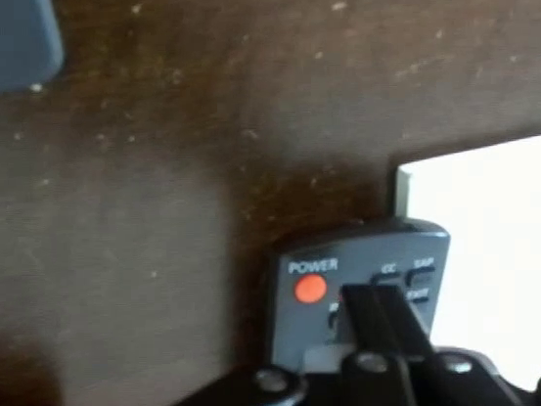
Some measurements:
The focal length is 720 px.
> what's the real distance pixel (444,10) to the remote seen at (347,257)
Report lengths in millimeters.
Approximately 68 mm.
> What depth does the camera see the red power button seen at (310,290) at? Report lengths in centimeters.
Approximately 18.4 cm.
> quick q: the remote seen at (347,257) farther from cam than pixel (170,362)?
Nope.
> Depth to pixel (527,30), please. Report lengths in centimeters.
Approximately 20.0 cm.
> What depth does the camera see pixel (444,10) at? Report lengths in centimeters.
Approximately 18.9 cm.
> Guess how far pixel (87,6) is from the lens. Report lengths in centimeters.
Approximately 15.9 cm.
